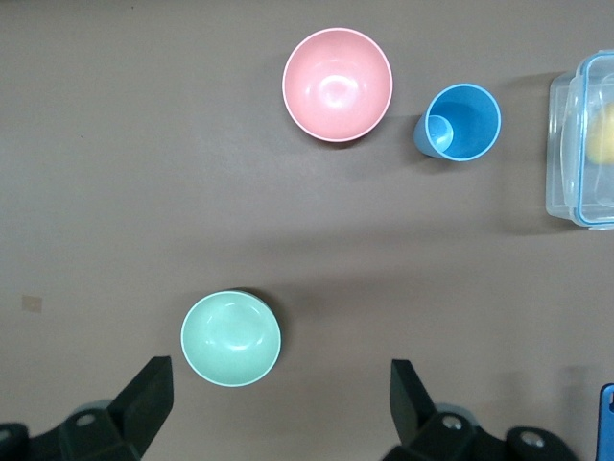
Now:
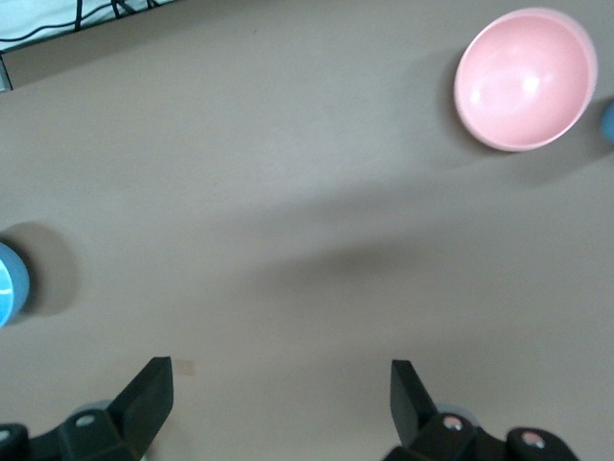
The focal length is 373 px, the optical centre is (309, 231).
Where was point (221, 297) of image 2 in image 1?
[75, 241]
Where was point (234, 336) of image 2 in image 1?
[83, 279]
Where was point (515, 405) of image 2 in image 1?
[326, 372]
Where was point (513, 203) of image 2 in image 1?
[338, 191]
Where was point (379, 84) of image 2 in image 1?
[234, 71]
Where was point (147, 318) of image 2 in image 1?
[3, 252]
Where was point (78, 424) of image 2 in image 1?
on the gripper
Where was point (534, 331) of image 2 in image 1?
[347, 307]
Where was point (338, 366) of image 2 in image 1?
[174, 318]
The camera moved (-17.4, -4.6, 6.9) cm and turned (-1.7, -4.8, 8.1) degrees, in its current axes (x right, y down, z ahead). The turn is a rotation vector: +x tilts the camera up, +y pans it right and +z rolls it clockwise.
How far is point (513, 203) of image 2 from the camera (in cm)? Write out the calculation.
Match in image 1: (338, 191)
Lens distortion: small
Corrected for the turn = (338, 191) rotated by (1.7, 4.8, -8.1) degrees = (363, 173)
Disparity in x = 363 - 513 = -150 px
Pixels from centre = 363 - 309 = 54 px
Depth = (focal length × move right - pixels from centre × move ahead) / disparity = (373 × (-17.4) - 54 × 6.9) / (-150) = (-6490.2 - 372.6) / (-150) = -6862.8 / (-150) = 45.8 cm
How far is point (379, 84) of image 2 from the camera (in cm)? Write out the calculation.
Match in image 1: (234, 71)
Lens distortion: small
Corrected for the turn = (234, 71) rotated by (1.7, 4.8, -8.1) degrees = (243, 70)
Disparity in x = 243 - 379 = -136 px
Pixels from centre = 243 - 309 = -66 px
Depth = (focal length × move right - pixels from centre × move ahead) / disparity = (373 × (-17.4) - (-66) × 6.9) / (-136) = (-6490.2 - (-455.4)) / (-136) = -6034.8 / (-136) = 44.4 cm
